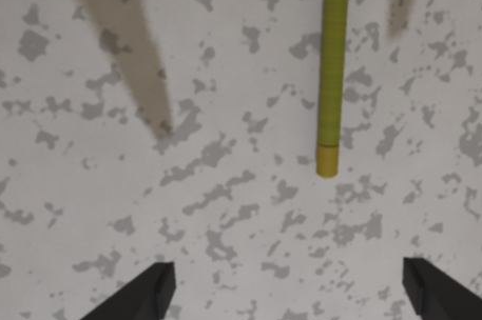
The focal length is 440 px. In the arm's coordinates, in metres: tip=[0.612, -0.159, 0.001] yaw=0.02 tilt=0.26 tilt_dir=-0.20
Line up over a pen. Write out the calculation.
Pen: pixel (334, 18)
Spot straight below the gripper: (263, 214)
Offset right in the image ≈ 0.023 m
Offset up in the image ≈ 0.071 m
Image right, in the arm's axes = (cos(yaw), sin(yaw)) = (cos(0.02), sin(0.02)) = (1.000, 0.020)
Image up, in the arm's axes = (-sin(yaw), cos(yaw)) = (-0.020, 1.000)
Move = offset right × image right + offset up × image up = 0.023 × (1.000, 0.020) + 0.071 × (-0.020, 1.000) = (0.022, 0.071) m
Target = tip + move = (0.612, -0.159) + (0.022, 0.071) = (0.634, -0.088) m
Length of the move = √(0.022² + 0.071²) = 0.074 m
Lined up to begin with (within 0.02 m)? 0.074 ≥ 0.02, so no
